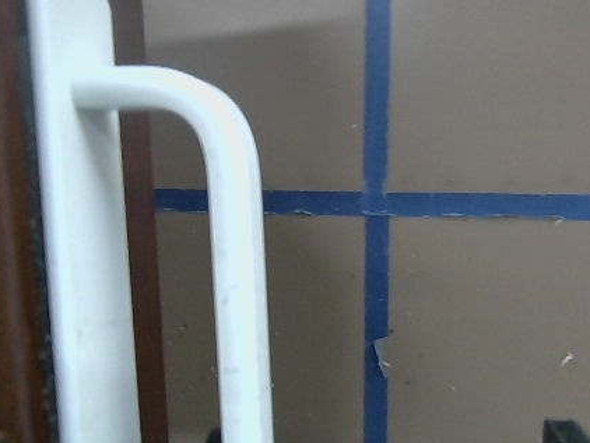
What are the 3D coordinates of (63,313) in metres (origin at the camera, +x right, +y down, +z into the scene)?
(-0.044, 0.018, 0.128)

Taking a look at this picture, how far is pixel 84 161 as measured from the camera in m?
0.13

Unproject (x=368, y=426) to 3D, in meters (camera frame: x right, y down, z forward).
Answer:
(0.030, 0.084, 0.266)

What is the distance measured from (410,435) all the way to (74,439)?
166 millimetres

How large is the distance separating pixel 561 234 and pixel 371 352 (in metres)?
0.09

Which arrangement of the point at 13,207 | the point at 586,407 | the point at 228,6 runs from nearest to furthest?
the point at 13,207 < the point at 586,407 < the point at 228,6

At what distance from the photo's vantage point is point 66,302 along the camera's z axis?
0.421 feet

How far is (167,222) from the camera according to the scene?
0.28 meters

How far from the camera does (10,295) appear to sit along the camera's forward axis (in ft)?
0.41

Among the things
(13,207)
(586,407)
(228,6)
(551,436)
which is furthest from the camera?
(228,6)

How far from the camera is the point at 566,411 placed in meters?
0.24

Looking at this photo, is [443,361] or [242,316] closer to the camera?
[242,316]

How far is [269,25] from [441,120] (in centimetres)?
7.9

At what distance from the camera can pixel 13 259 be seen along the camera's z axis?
124mm

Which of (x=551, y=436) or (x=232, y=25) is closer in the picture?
(x=551, y=436)

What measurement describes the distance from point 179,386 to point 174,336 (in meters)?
0.02

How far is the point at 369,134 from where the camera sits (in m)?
0.26

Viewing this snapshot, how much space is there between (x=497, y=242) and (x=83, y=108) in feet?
0.55

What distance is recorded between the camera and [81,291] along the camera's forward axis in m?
0.13

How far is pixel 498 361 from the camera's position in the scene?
24.8 centimetres

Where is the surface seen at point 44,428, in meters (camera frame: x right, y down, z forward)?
(-0.047, 0.039, 0.127)

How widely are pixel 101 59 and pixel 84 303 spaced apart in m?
0.05

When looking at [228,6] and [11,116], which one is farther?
[228,6]
